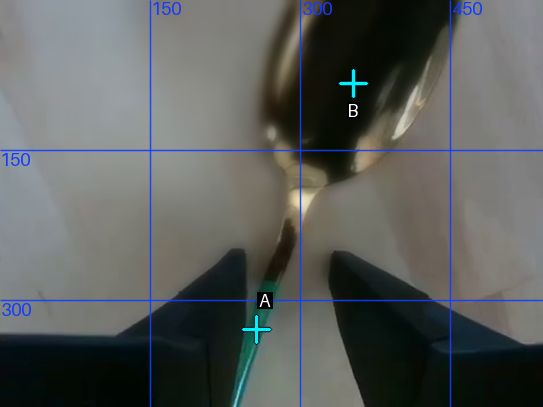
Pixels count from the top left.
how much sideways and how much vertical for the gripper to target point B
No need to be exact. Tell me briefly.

Move the gripper 1 in right and 2 in up.

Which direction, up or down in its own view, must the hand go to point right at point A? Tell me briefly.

Needs to go down.

